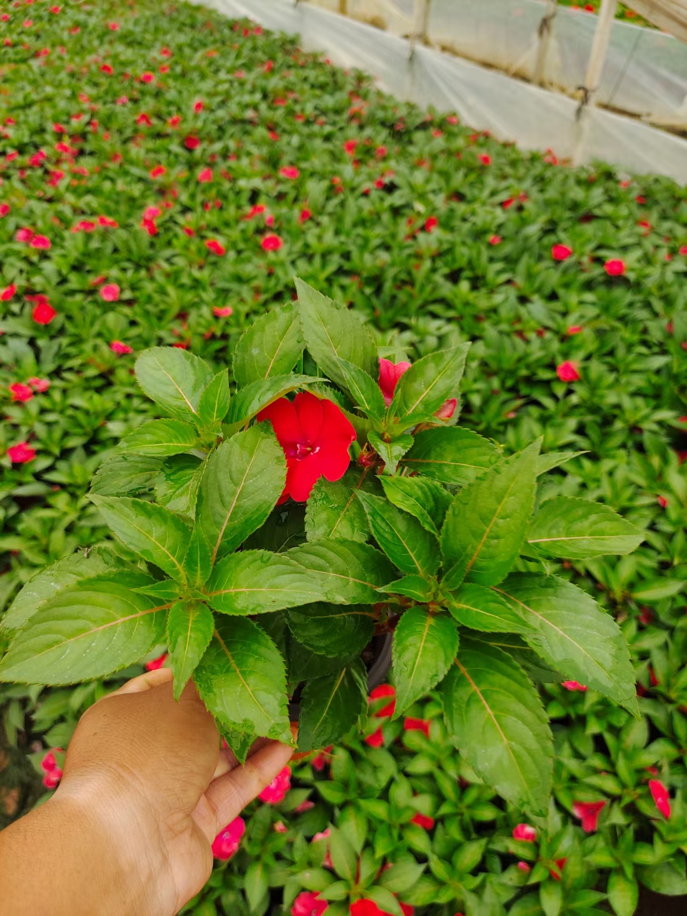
The camera is separated from the green leaf @ <499, 724> by 0.286 metres.
In the real world, the longest dimension of the green leaf @ <499, 724> is about 0.078 metres.
The physical width of the green leaf @ <499, 724> comes out to 0.039 metres.
The z-distance from the camera to the red flower @ <310, 441> is 0.350 metres.
The red flower @ <310, 441> measures 0.050 metres across.
